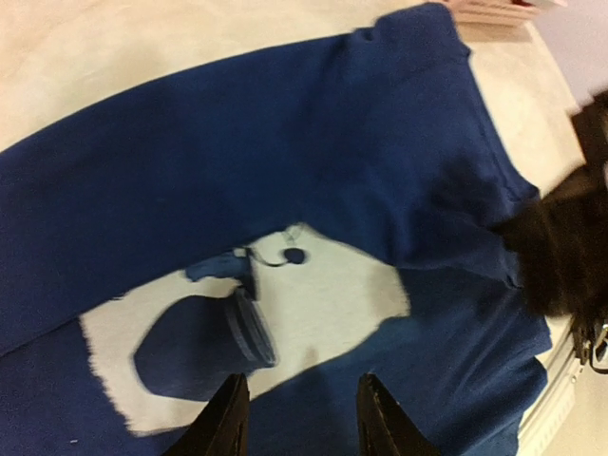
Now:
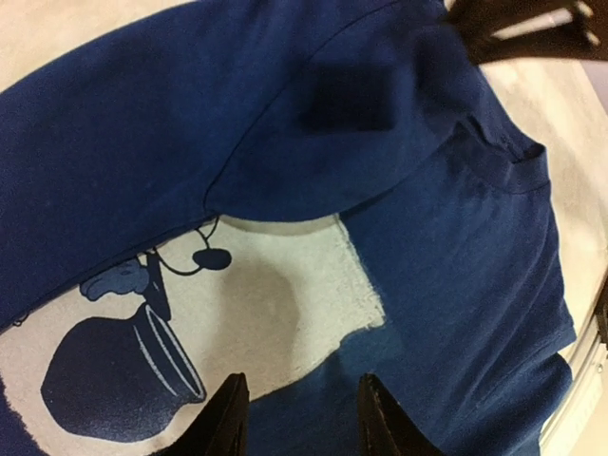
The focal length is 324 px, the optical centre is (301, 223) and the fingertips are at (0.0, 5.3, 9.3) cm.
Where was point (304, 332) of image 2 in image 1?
[353, 316]
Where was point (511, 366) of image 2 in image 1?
[499, 360]
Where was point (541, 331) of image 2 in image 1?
[524, 335]
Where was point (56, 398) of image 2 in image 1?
[146, 363]
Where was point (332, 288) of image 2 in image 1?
[375, 285]
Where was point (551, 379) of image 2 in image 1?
[530, 379]
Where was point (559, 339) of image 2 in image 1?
[537, 345]
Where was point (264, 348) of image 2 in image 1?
[324, 326]
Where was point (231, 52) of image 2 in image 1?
[313, 96]
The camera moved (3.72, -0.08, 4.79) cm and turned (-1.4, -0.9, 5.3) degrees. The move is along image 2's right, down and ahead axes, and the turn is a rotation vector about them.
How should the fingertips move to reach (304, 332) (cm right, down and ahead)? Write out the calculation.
Match in image 1: (353, 316)
Lens distortion: small
Corrected for the turn = (353, 316) rotated by (1.4, 0.9, -5.3) degrees = (366, 302)
Parallax in x = 366 - 304 = 62 px
Pixels from centre = 366 - 301 = 65 px
Depth = (focal length * move right - pixels from centre * move ahead) / parallax = (324 * 3.72 - 65 * 4.79) / 62 = (1205.28 - 311.35) / 62 = 893.93 / 62 = 14.4 cm
Right of the camera: about 0.1 cm
Down from the camera: about 5.1 cm
Offset = (right, down, depth) - fingertips = (0.1, 5.1, 14.4) - (0.0, 5.3, 9.3) = (0.1, -0.2, 5.1) cm
If I closed now, would that point be between the fingertips? no
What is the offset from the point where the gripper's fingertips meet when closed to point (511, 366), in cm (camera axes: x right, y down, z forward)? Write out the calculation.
Match in image 1: (499, 360)
Lens distortion: large, but it has little effect on this depth
Corrected for the turn = (499, 360) rotated by (1.4, 0.9, -5.3) degrees = (516, 333)
Parallax in y = 333 - 366 = -33 px
Pixels from centre = 333 - 223 = 110 px
Depth = (focal length * move down - pixels from centre * move ahead) / parallax = (324 * (-0.08) - 110 * 4.79) / (-33) = (-25.92 - 526.9) / (-33) = -552.82 / (-33) = 16.8 cm
Right of the camera: about 13.8 cm
Down from the camera: about 9.4 cm
Offset = (right, down, depth) - fingertips = (13.8, 9.4, 16.8) - (0.0, 5.3, 9.3) = (13.8, 4.1, 7.5) cm
If I closed now, would that point be between the fingertips? no
